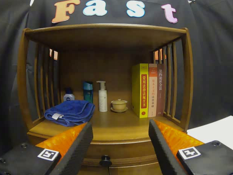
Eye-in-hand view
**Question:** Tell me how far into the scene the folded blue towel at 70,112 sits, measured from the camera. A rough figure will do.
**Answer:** about 47 cm

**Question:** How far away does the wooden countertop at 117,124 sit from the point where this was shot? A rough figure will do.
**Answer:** about 49 cm

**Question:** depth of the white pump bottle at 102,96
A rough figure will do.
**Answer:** about 66 cm

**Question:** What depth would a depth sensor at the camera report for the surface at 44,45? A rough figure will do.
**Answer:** about 46 cm

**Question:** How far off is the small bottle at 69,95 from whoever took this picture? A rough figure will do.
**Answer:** about 65 cm

